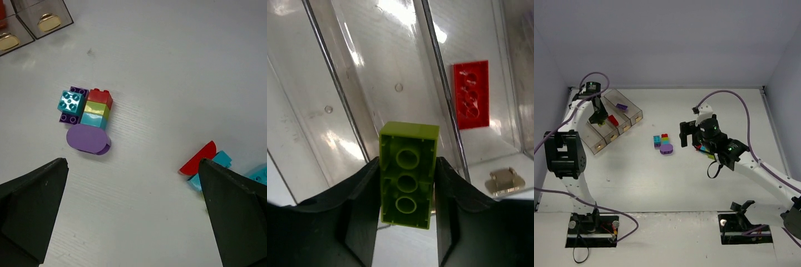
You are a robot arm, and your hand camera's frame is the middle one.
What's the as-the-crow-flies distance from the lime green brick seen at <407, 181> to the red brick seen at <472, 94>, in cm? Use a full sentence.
The distance separating the lime green brick seen at <407, 181> and the red brick seen at <472, 94> is roughly 11.5 cm.
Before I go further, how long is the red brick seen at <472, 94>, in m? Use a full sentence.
Physically, the red brick seen at <472, 94> is about 0.062 m in length.
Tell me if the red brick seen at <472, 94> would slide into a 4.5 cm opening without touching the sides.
Yes
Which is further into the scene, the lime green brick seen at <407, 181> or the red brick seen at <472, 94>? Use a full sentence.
For the lime green brick seen at <407, 181> versus the red brick seen at <472, 94>, the deeper object is the red brick.
